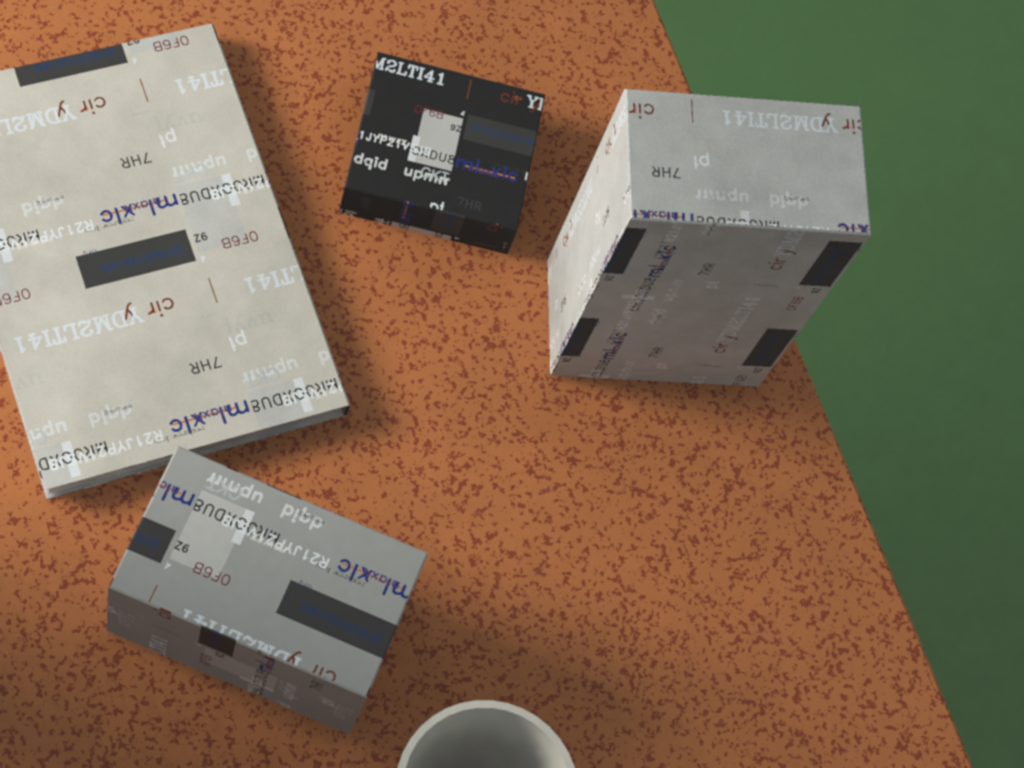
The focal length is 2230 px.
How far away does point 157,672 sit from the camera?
38.71 inches

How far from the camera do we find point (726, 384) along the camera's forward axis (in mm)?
1083

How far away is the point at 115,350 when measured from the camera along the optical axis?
1021 mm

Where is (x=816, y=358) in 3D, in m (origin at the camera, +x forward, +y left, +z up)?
(2.003, -0.273, 0.023)

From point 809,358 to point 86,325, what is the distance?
1.082 metres

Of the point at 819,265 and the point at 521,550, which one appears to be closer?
the point at 819,265

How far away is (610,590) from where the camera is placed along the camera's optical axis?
1.035 m

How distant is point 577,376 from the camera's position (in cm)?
107.1

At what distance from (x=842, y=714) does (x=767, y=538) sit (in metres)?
0.089

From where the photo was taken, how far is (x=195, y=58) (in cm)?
108.5

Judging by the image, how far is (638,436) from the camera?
106.6 cm

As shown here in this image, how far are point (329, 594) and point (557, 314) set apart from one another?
197 mm

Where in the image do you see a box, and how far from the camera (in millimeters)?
(443, 153), 1073 millimeters

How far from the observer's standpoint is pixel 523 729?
2.949 ft

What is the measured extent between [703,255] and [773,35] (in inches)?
48.04

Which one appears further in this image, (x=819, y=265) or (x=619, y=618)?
(x=619, y=618)

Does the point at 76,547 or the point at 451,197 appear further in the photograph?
the point at 451,197

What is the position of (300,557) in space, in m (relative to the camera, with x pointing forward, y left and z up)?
(0.943, 0.089, -0.073)
